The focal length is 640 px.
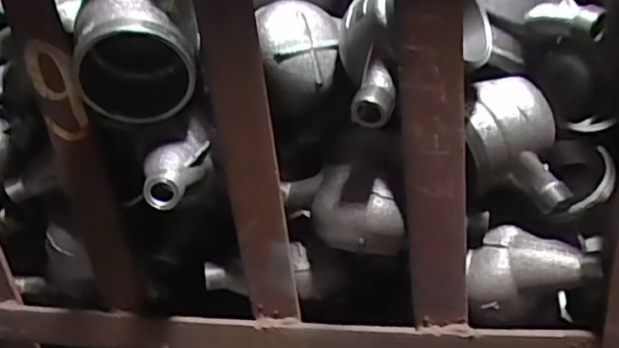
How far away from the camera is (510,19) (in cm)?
44.4

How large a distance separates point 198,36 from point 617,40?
32.4cm

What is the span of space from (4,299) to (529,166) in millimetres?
467

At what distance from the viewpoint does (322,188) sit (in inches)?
18.43

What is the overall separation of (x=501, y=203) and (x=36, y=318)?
408 millimetres

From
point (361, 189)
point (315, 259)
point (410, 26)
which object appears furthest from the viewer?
point (315, 259)

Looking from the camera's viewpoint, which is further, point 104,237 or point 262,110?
point 104,237

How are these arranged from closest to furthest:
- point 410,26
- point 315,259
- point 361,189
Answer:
point 410,26, point 361,189, point 315,259

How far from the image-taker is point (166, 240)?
540 mm

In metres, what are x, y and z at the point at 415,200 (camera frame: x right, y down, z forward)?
(0.074, 0.019, 0.447)

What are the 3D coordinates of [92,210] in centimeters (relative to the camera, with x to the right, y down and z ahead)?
(-17.5, 3.0, 51.9)

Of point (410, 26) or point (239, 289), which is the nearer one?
point (410, 26)

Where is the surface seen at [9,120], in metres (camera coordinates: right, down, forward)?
(-0.249, -0.045, 0.535)

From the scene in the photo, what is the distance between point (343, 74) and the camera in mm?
450

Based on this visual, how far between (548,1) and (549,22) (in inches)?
0.85

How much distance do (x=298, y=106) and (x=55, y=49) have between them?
171mm

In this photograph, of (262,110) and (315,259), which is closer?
(262,110)

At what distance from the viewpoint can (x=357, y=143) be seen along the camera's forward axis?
47.0 cm

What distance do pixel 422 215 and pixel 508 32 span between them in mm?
141

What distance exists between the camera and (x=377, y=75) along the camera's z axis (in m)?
0.401

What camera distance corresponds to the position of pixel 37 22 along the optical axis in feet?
1.429

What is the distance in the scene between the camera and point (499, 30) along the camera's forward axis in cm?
44.7

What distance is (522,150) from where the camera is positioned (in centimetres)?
45.4
